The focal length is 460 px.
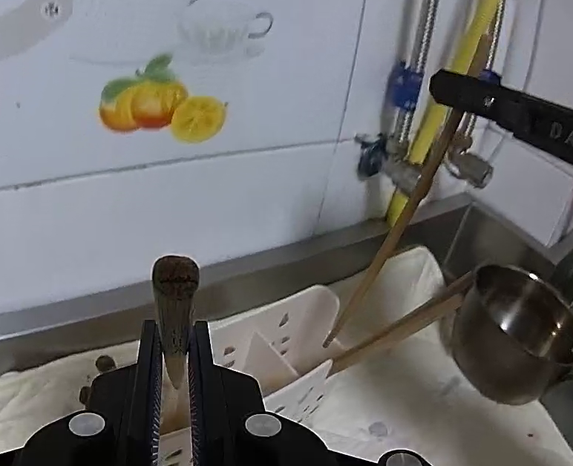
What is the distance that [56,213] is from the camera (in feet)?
0.964

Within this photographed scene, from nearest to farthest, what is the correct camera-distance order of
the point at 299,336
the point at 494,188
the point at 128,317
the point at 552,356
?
the point at 128,317 → the point at 299,336 → the point at 552,356 → the point at 494,188

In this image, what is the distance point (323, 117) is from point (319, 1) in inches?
4.24

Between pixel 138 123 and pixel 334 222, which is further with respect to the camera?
pixel 334 222

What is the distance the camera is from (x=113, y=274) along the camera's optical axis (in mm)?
356

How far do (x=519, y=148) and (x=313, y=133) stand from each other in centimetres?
37.1

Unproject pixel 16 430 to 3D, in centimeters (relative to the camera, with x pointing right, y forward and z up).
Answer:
(-21.6, 30.9, -17.1)

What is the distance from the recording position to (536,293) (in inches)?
22.59

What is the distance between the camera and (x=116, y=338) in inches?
14.06

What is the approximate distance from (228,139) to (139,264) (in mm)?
127

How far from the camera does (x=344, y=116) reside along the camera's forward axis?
1.390ft

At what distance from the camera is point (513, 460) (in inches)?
16.47

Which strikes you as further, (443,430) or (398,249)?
(398,249)

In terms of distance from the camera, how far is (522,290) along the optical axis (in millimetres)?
580

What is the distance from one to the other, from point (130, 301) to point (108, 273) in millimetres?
30

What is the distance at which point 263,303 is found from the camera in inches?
18.17

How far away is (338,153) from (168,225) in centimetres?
18.4

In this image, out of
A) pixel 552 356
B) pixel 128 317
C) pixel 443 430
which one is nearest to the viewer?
pixel 128 317

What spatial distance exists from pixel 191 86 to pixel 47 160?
11.4 cm

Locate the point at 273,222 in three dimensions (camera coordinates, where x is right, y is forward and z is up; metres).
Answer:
(-0.012, 0.443, 0.010)

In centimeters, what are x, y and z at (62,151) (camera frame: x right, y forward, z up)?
(-14.6, 27.3, 5.4)

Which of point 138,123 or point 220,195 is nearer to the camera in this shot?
point 138,123

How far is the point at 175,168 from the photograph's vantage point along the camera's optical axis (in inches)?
13.34
